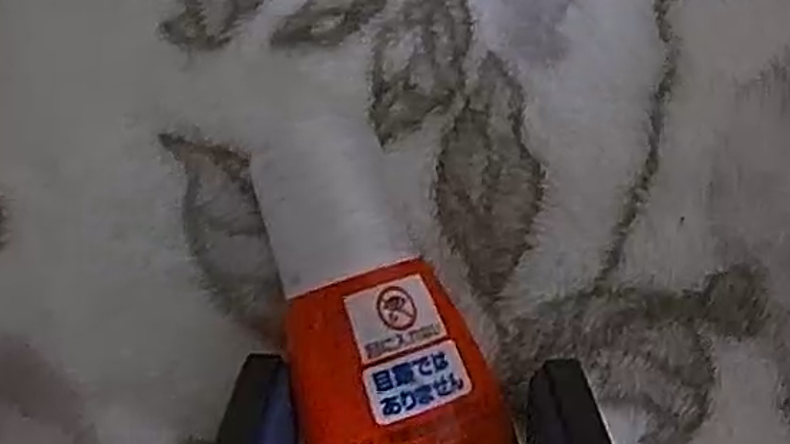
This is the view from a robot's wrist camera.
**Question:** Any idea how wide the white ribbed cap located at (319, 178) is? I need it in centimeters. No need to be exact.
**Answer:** 2 centimeters

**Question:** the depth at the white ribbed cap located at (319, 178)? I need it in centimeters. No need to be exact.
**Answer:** 12 centimeters

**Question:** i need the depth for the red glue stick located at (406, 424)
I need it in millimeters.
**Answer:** 107 millimeters

